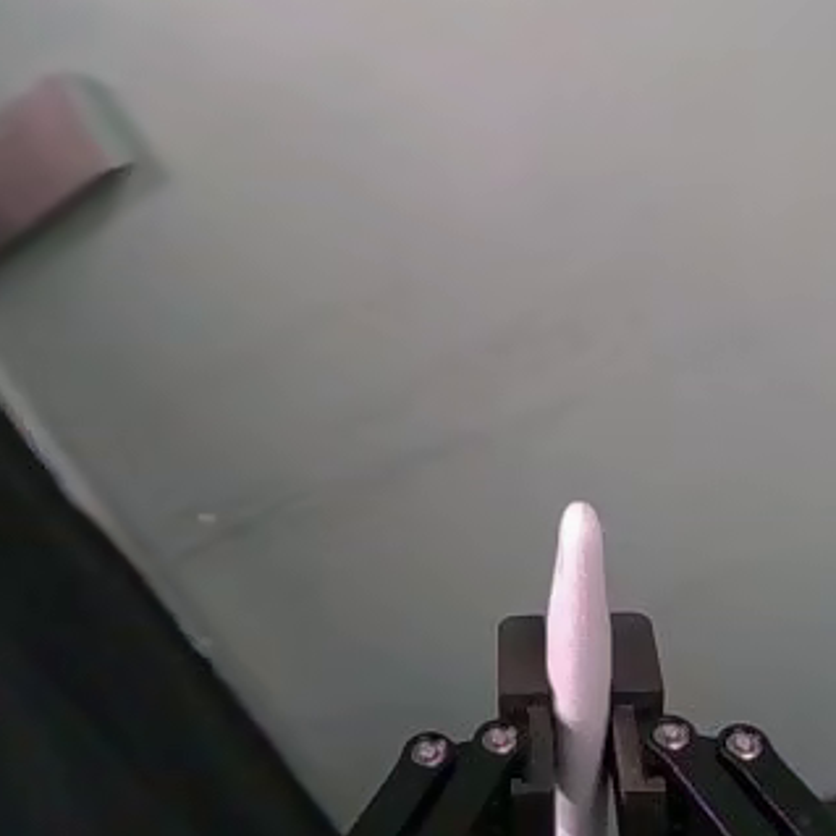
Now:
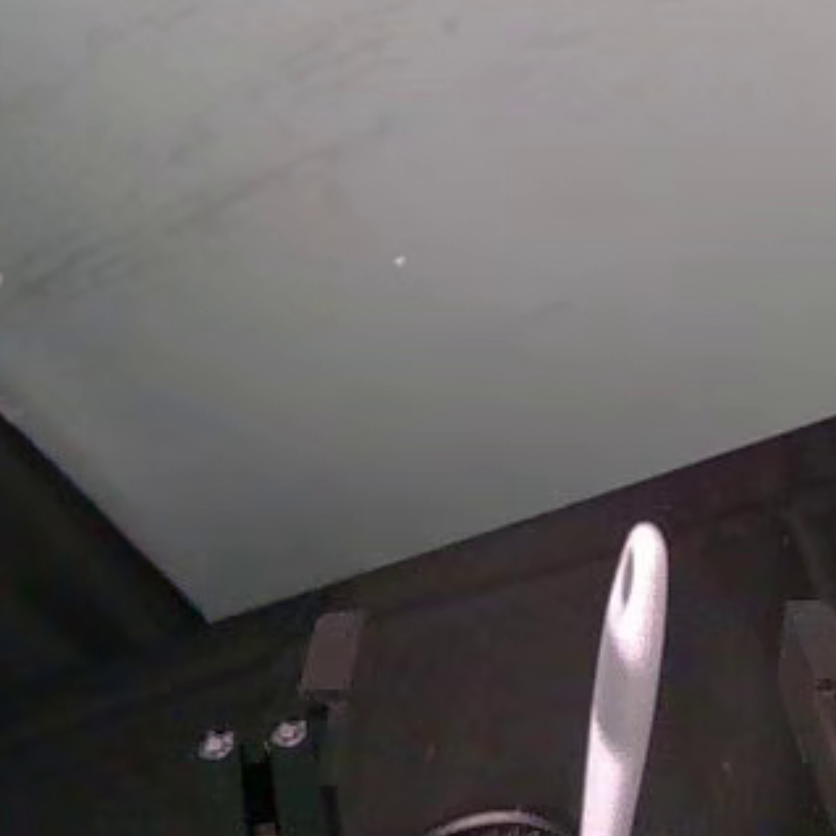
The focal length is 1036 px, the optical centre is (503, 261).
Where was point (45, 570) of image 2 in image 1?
[221, 808]
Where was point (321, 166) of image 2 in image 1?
[514, 435]
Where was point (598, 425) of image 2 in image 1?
[774, 702]
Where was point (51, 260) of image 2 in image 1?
[258, 506]
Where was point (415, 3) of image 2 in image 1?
[611, 296]
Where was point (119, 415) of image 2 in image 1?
[303, 656]
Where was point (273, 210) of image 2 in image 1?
[467, 473]
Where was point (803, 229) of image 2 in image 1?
out of view
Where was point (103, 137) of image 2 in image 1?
[318, 399]
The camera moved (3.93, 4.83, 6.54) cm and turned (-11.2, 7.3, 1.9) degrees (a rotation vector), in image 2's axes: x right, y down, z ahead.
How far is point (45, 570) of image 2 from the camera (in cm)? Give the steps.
Match in image 1: (221, 808)
Lens distortion: small
Without the rotation = (221, 808) rotated by (11.2, -7.3, -1.9) degrees = (117, 597)
Parallax in x = 117 - 45 = 72 px
Pixels from centre = 117 - 503 = -386 px
Depth = (focal length · move right - pixels from centre · move ahead) / parallax = (1036 · 3.93 - (-386) · 6.54) / 72 = (4071.48 - (-2524.44)) / 72 = 6595.92 / 72 = 91.6 cm
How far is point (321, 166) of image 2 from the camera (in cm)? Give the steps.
Match in image 1: (514, 435)
Lens distortion: small
Without the rotation = (514, 435) rotated by (11.2, -7.3, -1.9) degrees = (384, 233)
Parallax in y = 233 - 166 = 67 px
Pixels from centre = 233 - 261 = -28 px
Depth = (focal length · move down - pixels from centre · move ahead) / parallax = (1036 · 4.83 - (-28) · 6.54) / 67 = (5003.88 - (-183.12)) / 67 = 5187 / 67 = 77.4 cm
